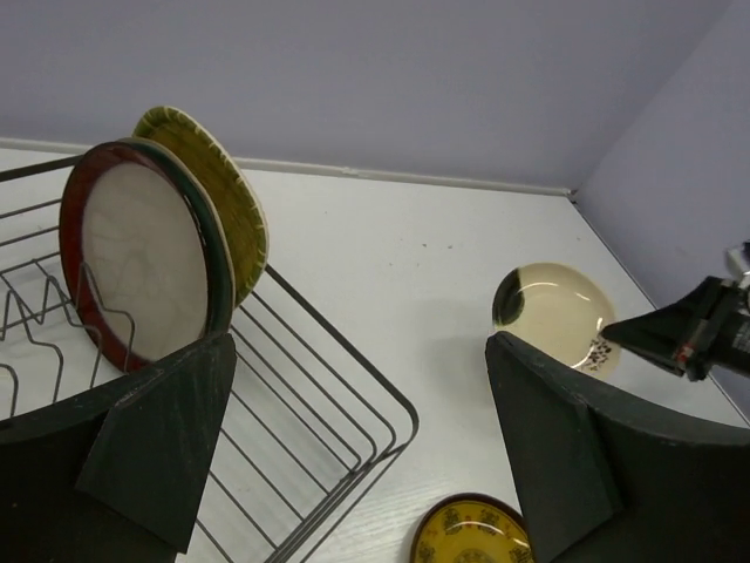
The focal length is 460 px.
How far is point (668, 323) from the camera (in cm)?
47.0
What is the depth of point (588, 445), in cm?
7.9
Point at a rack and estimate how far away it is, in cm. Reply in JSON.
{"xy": [316, 425], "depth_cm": 45.4}
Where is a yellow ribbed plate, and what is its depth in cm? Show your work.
Position in the image: (168, 126)
Edge pixels: (160, 107), (260, 274)
Apparent span = sqrt((260 - 160)**2 + (274 - 107)**2) = 195 px
Physical span ~ 15.1 cm
Depth = focal length * physical span / apparent span = 460 * 15.1 / 195 = 35.6 cm
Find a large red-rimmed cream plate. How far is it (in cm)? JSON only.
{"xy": [152, 290], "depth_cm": 39.2}
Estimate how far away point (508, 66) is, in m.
0.715
